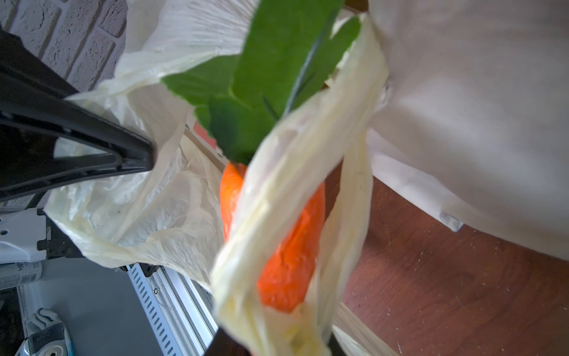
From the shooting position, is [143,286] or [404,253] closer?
[404,253]

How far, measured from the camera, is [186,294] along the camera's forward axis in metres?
0.36

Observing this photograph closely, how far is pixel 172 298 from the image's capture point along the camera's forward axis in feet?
1.22

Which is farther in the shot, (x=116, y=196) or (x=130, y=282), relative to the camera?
(x=130, y=282)

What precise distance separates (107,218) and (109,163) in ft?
0.14

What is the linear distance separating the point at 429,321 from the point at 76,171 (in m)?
0.33

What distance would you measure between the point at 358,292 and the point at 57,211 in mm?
291

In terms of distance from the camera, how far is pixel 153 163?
10.4 centimetres

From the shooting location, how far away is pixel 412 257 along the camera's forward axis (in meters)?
0.23

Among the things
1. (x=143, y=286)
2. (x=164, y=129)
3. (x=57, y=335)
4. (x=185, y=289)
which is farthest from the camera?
(x=57, y=335)

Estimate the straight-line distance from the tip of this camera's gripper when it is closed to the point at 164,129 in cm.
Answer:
9.4

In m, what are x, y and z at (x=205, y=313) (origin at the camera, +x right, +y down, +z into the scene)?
(-0.114, 0.222, 0.340)

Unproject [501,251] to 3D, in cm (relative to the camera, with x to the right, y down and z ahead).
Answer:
(23.4, 7.4, 20.4)

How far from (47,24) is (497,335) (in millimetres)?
804

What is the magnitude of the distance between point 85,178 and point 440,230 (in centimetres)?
31.5

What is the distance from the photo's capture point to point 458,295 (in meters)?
0.21

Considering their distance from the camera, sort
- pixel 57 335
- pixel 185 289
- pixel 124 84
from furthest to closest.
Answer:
pixel 57 335 → pixel 185 289 → pixel 124 84

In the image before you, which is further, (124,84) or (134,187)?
(134,187)

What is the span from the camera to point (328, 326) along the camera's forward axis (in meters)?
0.07

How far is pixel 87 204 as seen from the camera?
110mm

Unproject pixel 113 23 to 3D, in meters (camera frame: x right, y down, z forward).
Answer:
(-0.358, -0.317, 0.451)

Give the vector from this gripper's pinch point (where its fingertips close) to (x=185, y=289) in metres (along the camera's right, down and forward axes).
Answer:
(-0.158, 0.147, 0.270)

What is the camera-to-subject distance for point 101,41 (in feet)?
1.49

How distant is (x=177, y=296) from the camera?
0.37m

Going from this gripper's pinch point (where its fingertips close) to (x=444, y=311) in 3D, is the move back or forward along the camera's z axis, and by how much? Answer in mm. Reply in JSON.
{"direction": "forward", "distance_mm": 122}

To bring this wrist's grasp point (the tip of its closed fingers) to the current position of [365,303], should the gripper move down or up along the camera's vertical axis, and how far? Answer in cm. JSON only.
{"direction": "down", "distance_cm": 10.0}

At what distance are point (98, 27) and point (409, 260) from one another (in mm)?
700
